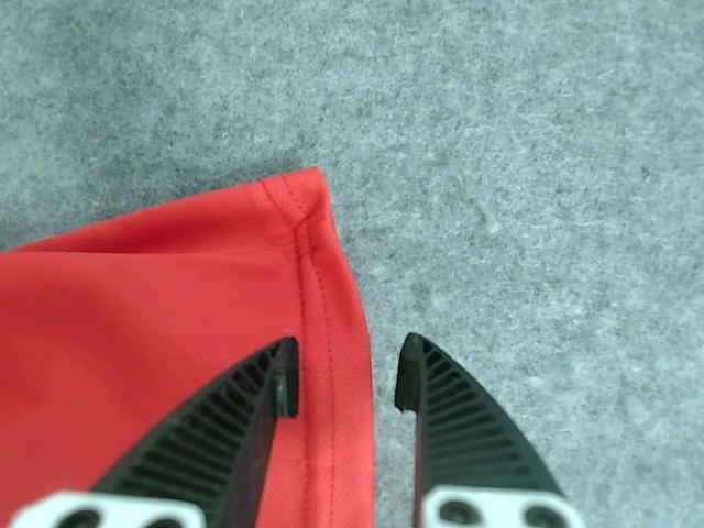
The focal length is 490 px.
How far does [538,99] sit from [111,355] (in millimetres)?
158

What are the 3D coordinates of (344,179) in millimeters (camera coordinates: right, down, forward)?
(-5, -29, 169)

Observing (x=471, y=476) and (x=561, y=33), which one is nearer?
(x=471, y=476)

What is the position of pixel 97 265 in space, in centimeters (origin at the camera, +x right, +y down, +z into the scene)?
(-7.6, 0.0, 14.4)

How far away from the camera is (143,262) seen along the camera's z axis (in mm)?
146

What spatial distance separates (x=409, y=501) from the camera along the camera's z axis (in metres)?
0.15

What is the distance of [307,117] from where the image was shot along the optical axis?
172 millimetres

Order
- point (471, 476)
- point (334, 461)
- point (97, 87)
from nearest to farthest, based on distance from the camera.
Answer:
point (471, 476), point (334, 461), point (97, 87)

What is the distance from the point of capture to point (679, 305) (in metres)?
0.16

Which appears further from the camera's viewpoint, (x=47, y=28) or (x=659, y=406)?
(x=47, y=28)

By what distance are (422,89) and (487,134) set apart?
27 mm

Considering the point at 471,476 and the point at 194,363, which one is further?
the point at 194,363

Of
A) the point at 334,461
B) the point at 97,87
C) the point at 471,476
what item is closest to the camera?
the point at 471,476

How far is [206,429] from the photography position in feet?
0.30

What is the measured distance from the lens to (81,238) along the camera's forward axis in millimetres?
149

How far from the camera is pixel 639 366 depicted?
0.507 feet

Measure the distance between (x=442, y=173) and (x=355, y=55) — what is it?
52mm

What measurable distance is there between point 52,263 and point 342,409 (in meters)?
0.09

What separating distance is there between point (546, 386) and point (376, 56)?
124 millimetres

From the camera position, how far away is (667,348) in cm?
15.5

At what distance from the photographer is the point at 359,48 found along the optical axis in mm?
174

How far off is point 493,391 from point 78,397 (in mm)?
126

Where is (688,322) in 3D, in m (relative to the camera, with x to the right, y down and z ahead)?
(0.102, 0.018, 0.155)
